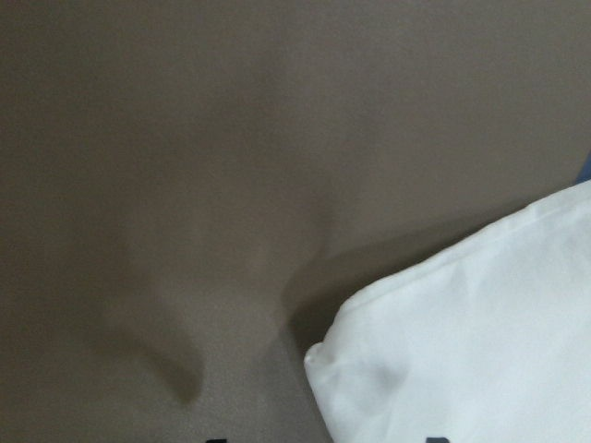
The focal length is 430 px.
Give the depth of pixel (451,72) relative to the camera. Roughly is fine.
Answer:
7 in.
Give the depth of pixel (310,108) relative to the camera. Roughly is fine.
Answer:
6 in.
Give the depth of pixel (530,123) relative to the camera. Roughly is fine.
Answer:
7 in.
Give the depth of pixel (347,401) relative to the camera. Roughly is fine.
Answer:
7 in.
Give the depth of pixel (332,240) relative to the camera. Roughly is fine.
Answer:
7 in.
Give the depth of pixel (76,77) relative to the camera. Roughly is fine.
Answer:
5 in.
